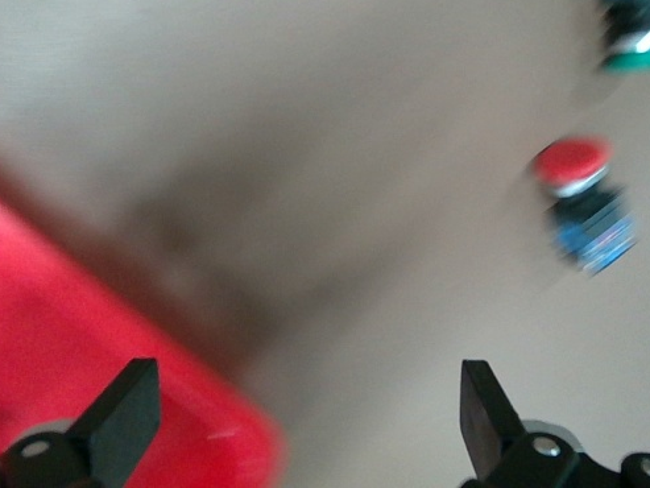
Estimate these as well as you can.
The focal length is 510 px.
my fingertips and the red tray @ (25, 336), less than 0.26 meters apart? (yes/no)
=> Yes.
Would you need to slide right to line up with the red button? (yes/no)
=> Yes.
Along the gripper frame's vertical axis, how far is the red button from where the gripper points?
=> Up: 0.059 meters.
